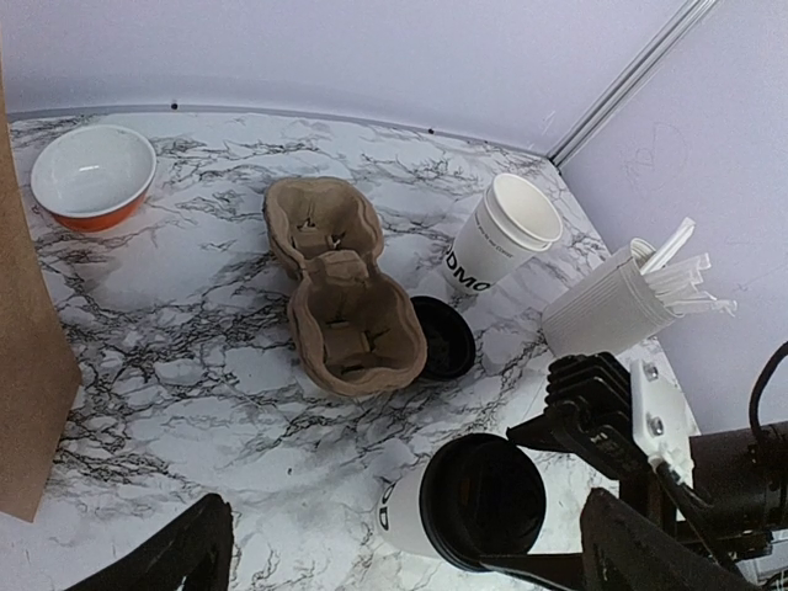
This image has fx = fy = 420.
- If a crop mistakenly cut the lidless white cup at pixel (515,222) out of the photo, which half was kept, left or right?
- Left.
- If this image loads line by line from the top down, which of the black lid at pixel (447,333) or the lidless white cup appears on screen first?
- The lidless white cup.
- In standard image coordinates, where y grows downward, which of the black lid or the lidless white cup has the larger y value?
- The black lid.
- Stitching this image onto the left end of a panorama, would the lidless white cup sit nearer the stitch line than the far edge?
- Yes.
